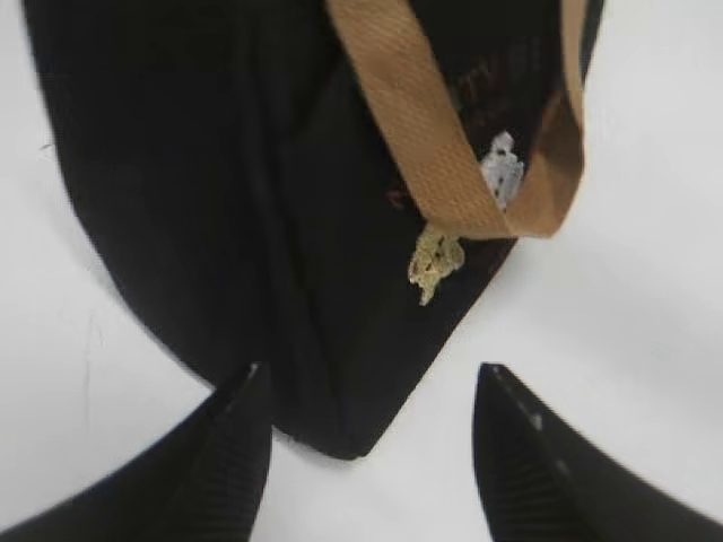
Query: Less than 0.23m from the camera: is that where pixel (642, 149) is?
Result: no
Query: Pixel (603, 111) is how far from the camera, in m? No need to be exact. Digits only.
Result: 0.34
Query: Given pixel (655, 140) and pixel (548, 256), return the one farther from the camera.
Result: pixel (655, 140)
